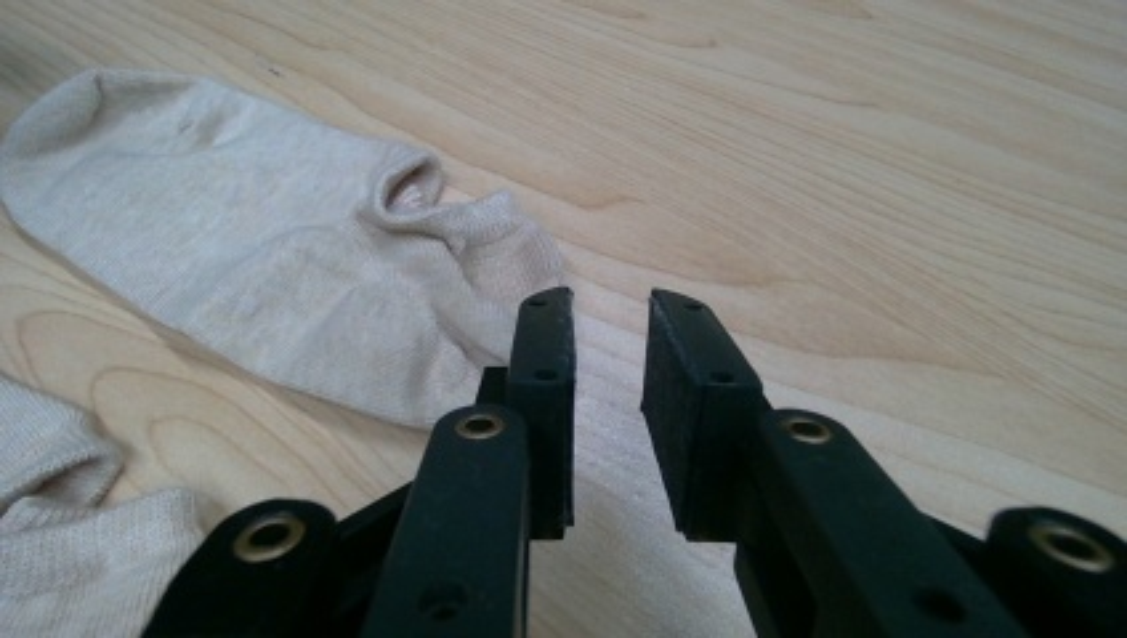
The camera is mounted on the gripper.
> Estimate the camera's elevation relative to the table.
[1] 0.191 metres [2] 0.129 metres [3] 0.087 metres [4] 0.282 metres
2
